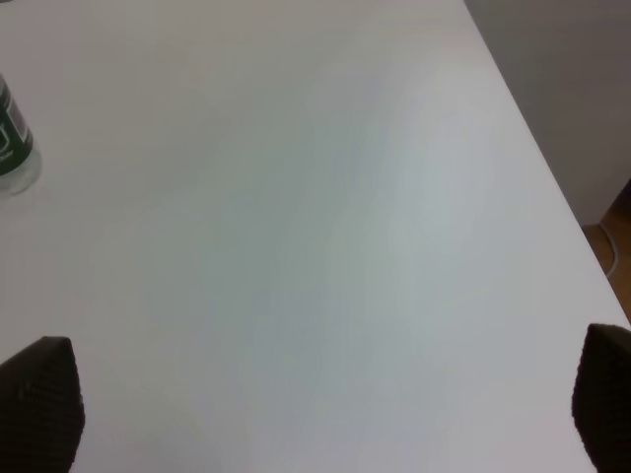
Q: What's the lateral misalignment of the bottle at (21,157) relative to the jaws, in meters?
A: left 0.192m
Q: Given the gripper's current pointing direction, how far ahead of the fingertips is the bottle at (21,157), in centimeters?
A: approximately 30.3cm
